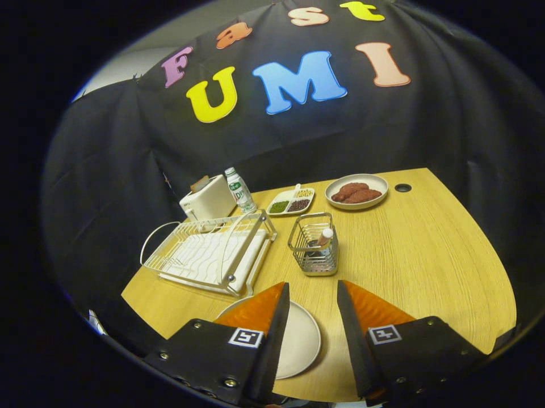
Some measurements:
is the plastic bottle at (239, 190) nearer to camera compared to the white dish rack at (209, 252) No.
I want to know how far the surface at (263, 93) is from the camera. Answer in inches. Approximately 26.7 inches.
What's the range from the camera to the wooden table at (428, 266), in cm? Approximately 23.0 centimeters.
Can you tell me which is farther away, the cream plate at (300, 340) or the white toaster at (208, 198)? The white toaster.
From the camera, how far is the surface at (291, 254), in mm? Approximately 415 millimeters.
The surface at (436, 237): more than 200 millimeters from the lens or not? Yes.
